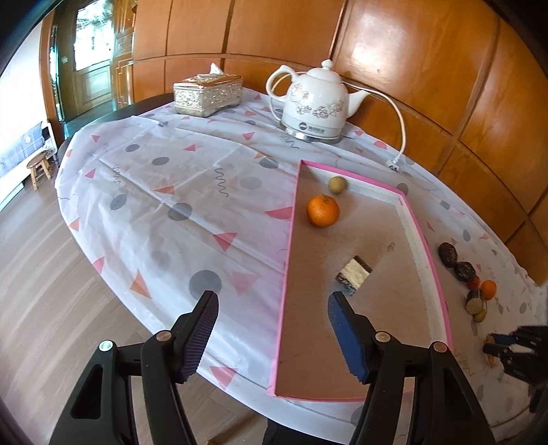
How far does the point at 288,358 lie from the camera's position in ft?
0.499

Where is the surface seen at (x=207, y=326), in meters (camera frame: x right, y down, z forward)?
(-0.032, 0.043, 0.093)

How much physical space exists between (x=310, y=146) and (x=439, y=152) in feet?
1.239

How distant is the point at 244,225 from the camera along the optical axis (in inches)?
9.37

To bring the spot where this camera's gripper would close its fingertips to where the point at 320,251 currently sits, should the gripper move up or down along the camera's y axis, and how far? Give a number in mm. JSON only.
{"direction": "up", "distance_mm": 21}

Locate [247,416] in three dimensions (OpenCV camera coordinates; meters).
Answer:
(-0.090, 0.646, 0.558)

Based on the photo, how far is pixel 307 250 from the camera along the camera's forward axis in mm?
228

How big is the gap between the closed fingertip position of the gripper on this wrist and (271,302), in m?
0.059

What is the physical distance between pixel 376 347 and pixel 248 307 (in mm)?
129

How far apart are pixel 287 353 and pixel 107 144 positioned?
1.688 ft

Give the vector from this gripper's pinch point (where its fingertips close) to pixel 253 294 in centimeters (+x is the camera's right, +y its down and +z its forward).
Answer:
(-1.7, 1.6, 5.7)

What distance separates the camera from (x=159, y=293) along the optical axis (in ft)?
0.599

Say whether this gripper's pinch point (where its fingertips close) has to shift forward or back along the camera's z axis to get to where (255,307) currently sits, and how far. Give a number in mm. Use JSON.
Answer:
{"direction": "forward", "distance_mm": 49}

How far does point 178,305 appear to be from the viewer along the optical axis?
0.176 metres

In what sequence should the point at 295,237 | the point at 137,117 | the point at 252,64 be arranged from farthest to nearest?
the point at 252,64
the point at 137,117
the point at 295,237

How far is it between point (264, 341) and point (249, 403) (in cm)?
6.4

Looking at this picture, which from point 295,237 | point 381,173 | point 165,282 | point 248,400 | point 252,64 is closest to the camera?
point 248,400

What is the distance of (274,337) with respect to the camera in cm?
16.7

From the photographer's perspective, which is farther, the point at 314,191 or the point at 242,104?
the point at 242,104

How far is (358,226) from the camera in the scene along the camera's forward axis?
0.268m

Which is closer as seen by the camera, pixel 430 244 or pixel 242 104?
pixel 430 244

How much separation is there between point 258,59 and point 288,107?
0.983ft

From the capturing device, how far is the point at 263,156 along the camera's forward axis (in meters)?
0.341

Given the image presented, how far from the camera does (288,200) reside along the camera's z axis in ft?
0.929

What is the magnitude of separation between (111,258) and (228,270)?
0.491 feet

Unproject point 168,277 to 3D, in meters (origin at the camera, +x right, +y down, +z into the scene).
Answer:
(-0.100, 0.037, 0.185)
